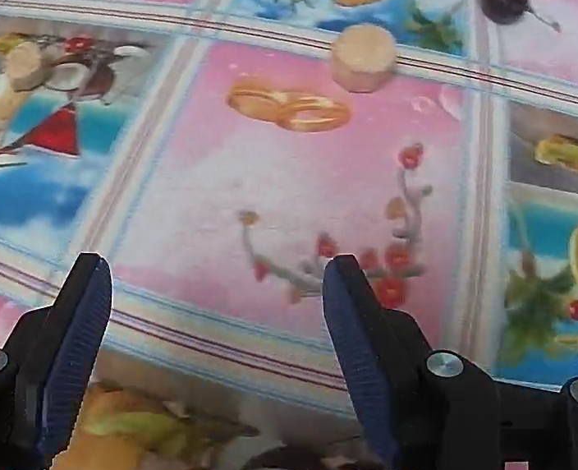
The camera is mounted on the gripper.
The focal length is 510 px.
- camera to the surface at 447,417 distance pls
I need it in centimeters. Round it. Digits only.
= 7
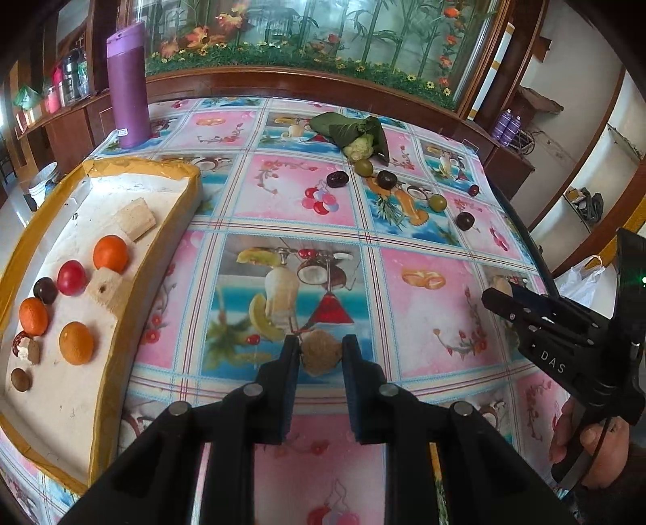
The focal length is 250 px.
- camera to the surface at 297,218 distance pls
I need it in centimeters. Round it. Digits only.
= 24
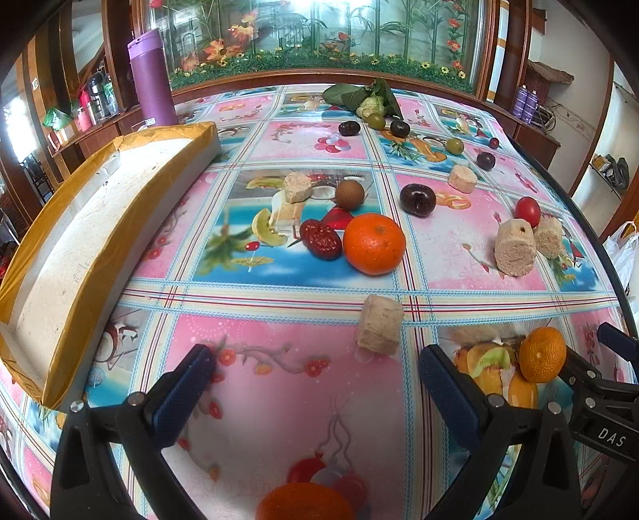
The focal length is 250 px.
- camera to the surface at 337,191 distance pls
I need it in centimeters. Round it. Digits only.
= 17
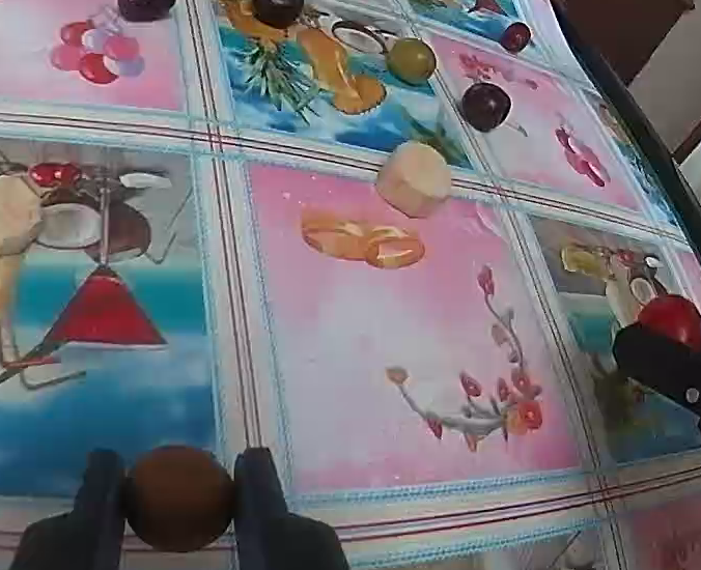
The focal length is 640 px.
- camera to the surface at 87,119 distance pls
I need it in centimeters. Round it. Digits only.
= 22
